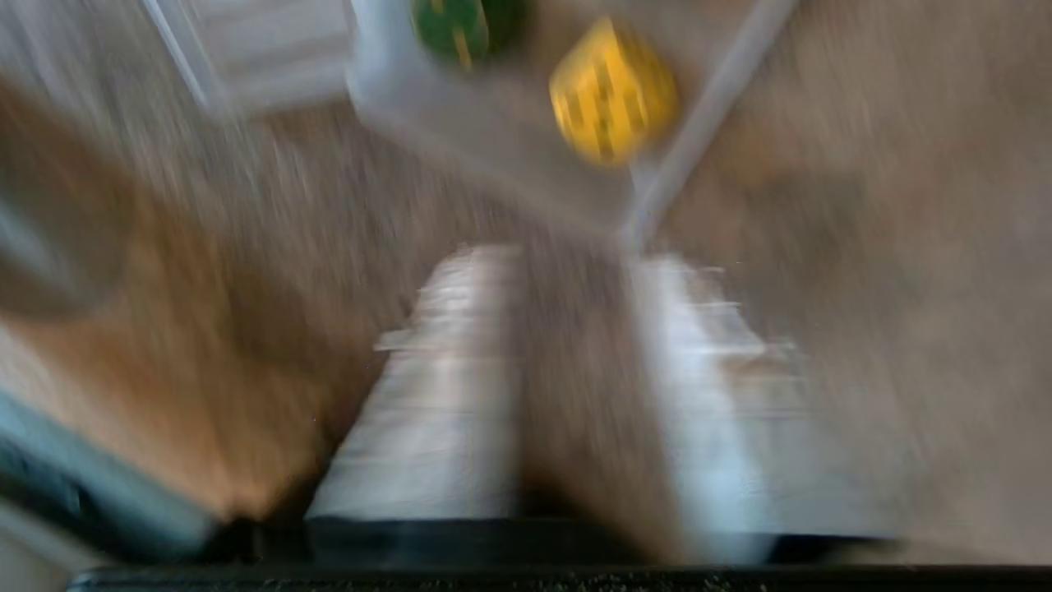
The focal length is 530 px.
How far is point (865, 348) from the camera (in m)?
0.36
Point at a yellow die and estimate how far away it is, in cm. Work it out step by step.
Location: (615, 101)
Edges: (570, 144), (653, 52)
Size in pixels = sqrt((653 - 570)**2 + (144 - 52)**2) = 124 px
True size ~ 7.3 cm
Distance from the camera = focal length * true size / size in pixels = 530 * 7.3 / 124 = 31.2 cm
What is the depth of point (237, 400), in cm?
71.3
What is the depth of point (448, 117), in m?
0.40
